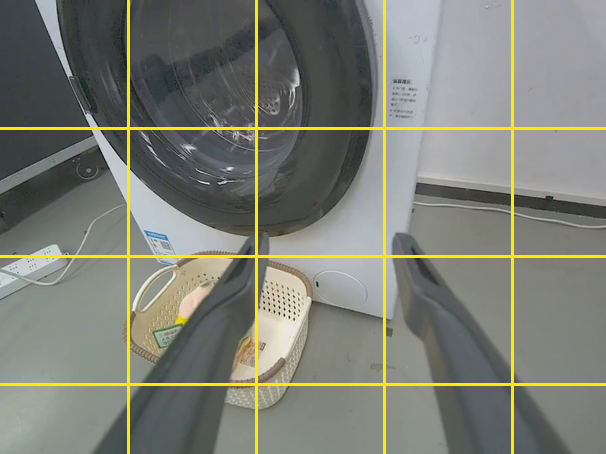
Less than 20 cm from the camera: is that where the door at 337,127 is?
no

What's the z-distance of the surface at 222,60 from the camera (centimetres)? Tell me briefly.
The depth is 47.4 cm.

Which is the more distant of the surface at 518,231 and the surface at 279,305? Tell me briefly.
Probably the surface at 518,231.

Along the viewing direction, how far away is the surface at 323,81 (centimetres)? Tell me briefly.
Close to 35.7 cm.

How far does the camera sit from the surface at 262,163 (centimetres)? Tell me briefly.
Estimated at 53.0 cm.

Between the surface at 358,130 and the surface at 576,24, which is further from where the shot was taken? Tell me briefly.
The surface at 576,24, by depth.

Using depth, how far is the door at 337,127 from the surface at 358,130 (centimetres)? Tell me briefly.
About 2.7 cm.

